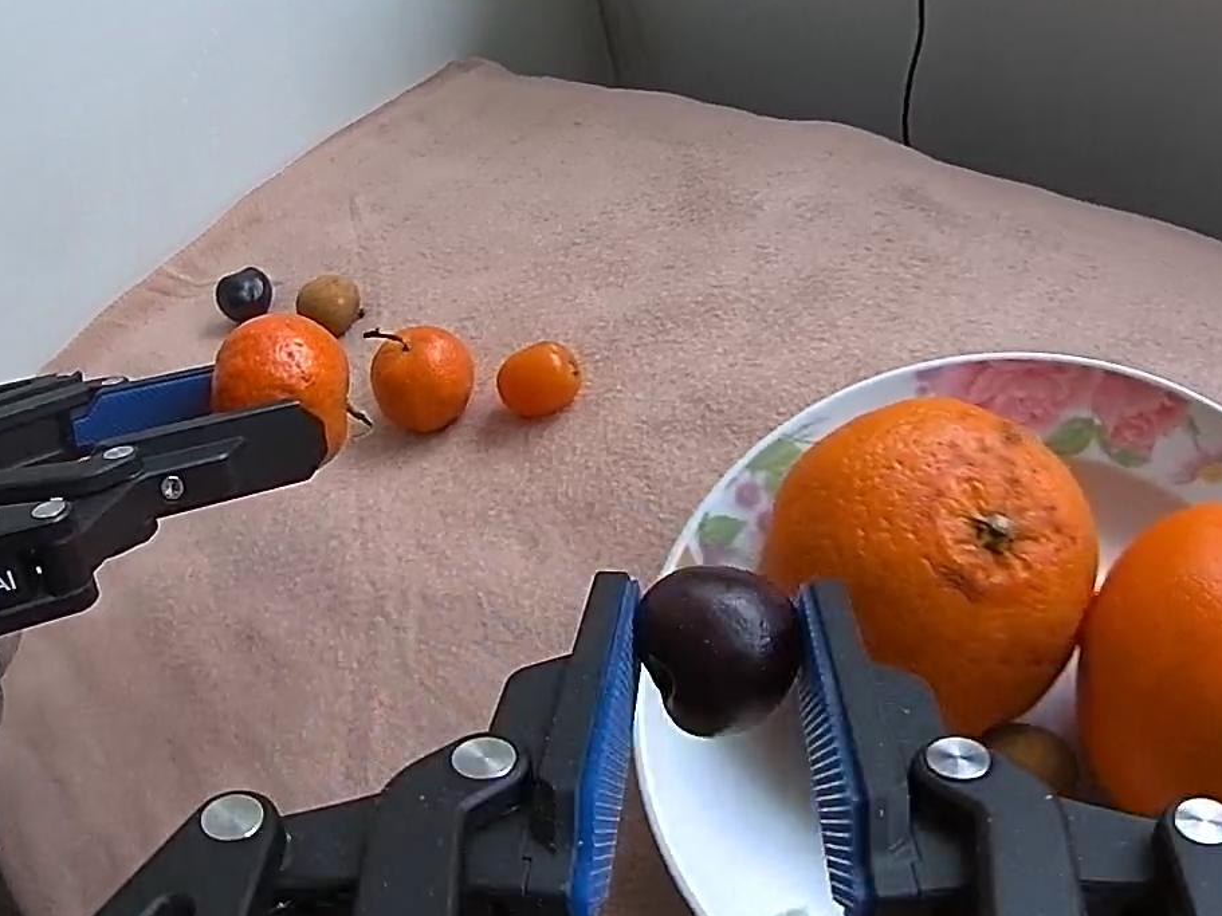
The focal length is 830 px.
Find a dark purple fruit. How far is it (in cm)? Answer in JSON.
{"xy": [714, 632], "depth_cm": 11.0}
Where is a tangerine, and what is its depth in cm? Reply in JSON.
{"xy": [959, 535], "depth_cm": 14.9}
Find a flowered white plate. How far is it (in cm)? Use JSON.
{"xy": [729, 808], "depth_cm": 15.6}
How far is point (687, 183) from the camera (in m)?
0.357
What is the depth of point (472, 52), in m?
0.518
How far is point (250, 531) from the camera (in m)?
0.256
